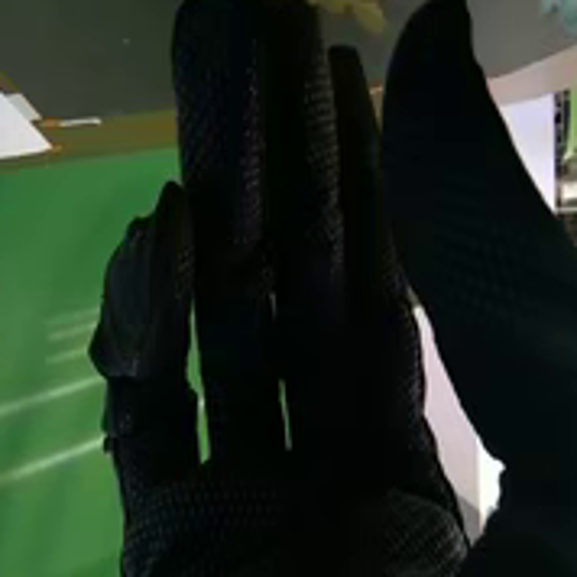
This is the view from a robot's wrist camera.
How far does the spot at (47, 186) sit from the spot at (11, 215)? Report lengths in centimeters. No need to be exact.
11 cm
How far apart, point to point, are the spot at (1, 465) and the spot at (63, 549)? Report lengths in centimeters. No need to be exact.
25 cm
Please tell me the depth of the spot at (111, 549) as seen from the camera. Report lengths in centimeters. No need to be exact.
129 cm
